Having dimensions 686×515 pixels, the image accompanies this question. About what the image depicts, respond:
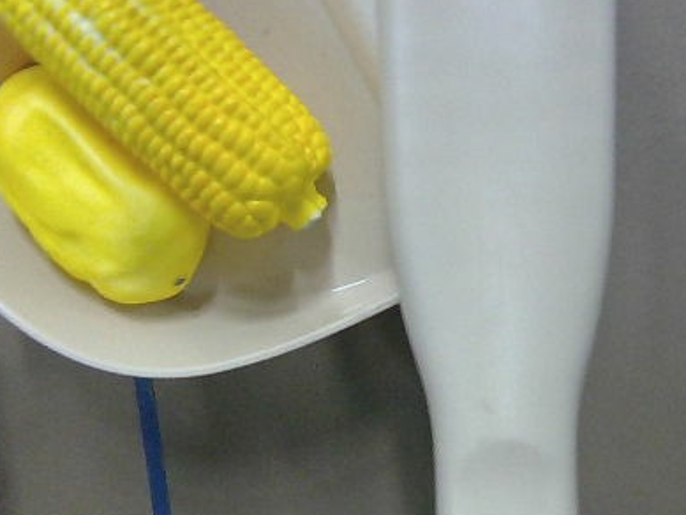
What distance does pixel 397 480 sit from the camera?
37.1 cm

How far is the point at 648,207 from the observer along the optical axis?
1.085 ft

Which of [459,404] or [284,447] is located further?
[284,447]

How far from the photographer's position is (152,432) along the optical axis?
15.89 inches

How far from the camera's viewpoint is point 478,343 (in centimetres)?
15.5

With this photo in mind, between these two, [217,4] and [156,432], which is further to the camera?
[156,432]

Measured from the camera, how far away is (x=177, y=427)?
0.400 m

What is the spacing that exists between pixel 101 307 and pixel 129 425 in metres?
0.108

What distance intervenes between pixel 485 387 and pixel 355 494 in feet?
0.793

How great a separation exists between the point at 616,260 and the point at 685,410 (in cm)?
7.1

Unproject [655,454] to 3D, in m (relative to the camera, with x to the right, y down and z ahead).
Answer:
(0.135, 0.085, 0.337)

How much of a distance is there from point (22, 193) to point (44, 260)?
3.0cm

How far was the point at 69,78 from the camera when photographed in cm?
27.9

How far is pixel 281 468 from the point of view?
38.8 cm

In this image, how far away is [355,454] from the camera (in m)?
0.376

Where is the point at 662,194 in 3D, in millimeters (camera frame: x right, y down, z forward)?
(132, -26, 329)

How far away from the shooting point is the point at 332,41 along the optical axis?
0.307 meters

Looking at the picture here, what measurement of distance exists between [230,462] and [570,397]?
10.62 inches

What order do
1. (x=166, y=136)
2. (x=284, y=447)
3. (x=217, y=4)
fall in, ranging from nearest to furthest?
1. (x=166, y=136)
2. (x=217, y=4)
3. (x=284, y=447)

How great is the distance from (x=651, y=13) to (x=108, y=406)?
0.306 meters

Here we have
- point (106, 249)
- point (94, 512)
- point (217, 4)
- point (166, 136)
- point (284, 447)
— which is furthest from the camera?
point (94, 512)

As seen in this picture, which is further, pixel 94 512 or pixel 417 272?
pixel 94 512

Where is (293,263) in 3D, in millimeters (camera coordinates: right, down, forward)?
(-20, 3, 337)
